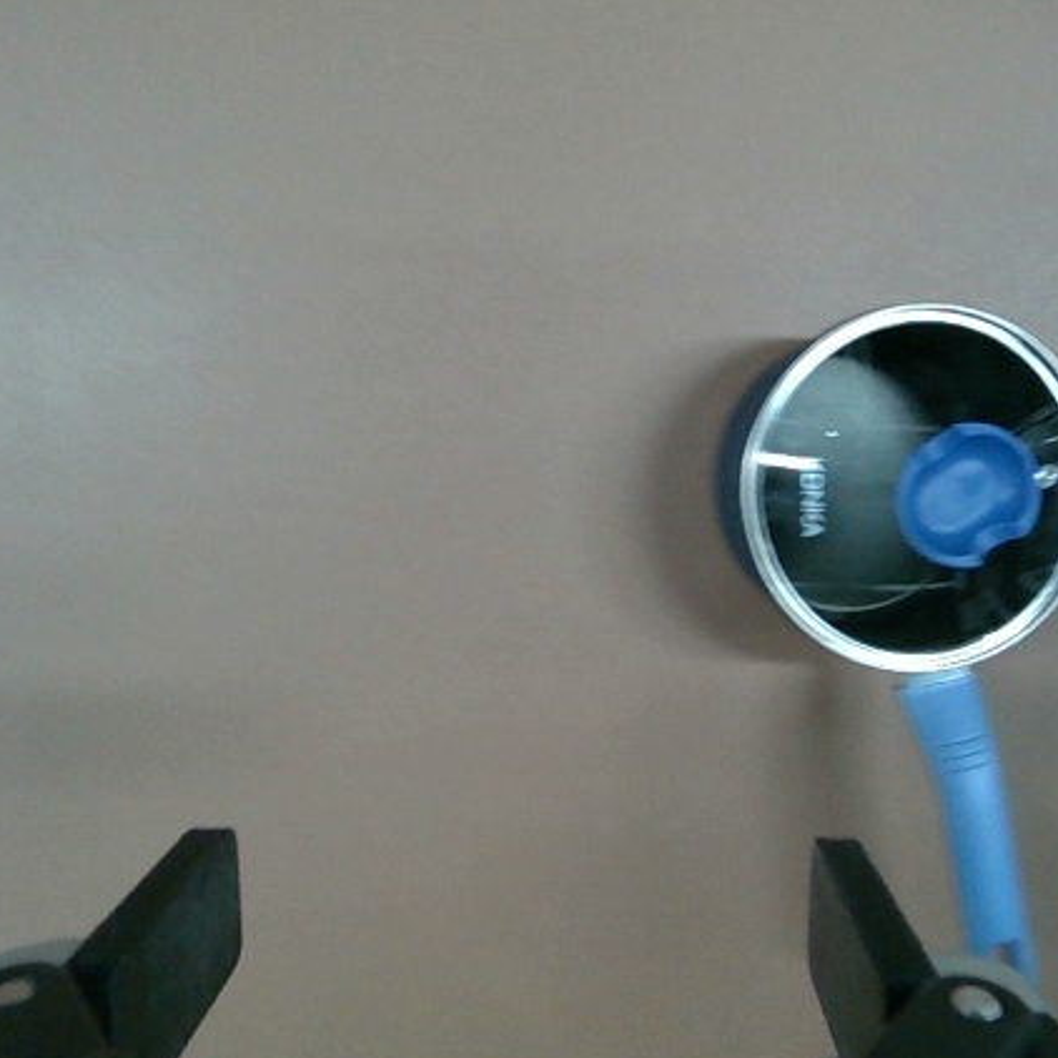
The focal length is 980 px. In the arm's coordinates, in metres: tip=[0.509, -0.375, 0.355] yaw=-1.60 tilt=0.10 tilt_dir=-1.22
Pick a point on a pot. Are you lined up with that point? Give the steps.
Pot: pixel (918, 492)
Where the gripper would land: (504, 609)
Gap right in the picture ≈ 0.170 m
Gap up in the picture ≈ 0.062 m
Picture right, in the arm's axes = (cos(yaw), sin(yaw)) = (cos(-1.60), sin(-1.60)) = (-0.029, -1.000)
Picture up, in the arm's axes = (-sin(yaw), cos(yaw)) = (1.000, -0.029)
Move = gap right · picture right + gap up · picture up = 0.170 · (-0.029, -1.000) + 0.062 · (1.000, -0.029) = (0.057, -0.172) m
New position = tip + move = (0.509, -0.375) + (0.057, -0.172) = (0.566, -0.547) m
Length of the move = √(0.057² + (-0.172)²) = 0.181 m
Lined up (within 0.02 m)? 0.181 ≥ 0.02, so no
